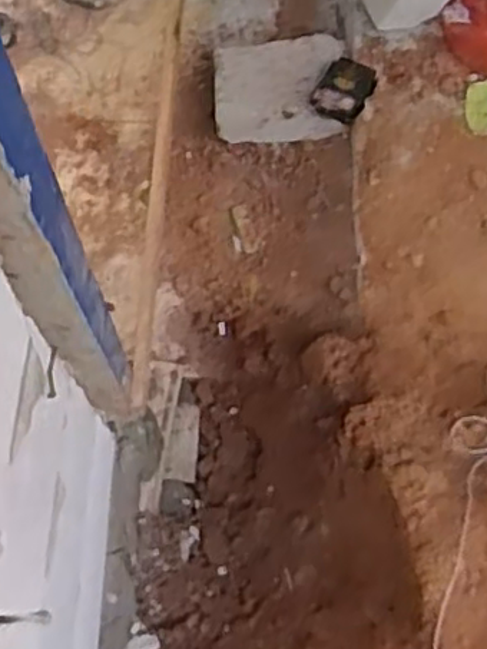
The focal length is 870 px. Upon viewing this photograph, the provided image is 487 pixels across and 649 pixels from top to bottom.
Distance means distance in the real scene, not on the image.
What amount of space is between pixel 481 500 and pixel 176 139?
27.38 inches

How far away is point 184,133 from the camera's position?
130.8 cm

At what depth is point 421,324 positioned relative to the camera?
114.4cm

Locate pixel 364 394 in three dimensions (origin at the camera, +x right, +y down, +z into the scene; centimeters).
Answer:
(14.3, 8.1, 104.6)

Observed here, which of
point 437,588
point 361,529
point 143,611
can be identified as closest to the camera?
point 437,588

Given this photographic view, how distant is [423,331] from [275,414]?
221 millimetres

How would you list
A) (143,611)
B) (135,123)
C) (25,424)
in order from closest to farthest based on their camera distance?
(25,424), (143,611), (135,123)

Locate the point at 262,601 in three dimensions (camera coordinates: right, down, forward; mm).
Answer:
(23, 340, 1124)

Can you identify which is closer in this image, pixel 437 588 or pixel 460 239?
pixel 437 588

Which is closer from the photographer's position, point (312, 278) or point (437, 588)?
point (437, 588)

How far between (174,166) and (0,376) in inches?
32.80

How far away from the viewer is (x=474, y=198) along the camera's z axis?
117.9 cm

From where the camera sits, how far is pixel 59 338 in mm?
676

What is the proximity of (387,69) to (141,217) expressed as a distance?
1.395 ft

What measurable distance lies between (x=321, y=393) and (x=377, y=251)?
219 millimetres

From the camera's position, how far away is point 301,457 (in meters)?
1.129

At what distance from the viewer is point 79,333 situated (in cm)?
66.7

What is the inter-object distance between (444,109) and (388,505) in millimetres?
579

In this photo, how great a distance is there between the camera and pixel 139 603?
1145mm

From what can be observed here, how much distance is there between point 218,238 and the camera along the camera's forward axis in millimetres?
1277

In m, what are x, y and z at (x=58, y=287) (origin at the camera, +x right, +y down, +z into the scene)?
(-0.118, -0.024, 0.549)

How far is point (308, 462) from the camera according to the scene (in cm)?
111.9

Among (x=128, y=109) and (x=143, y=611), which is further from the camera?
(x=128, y=109)
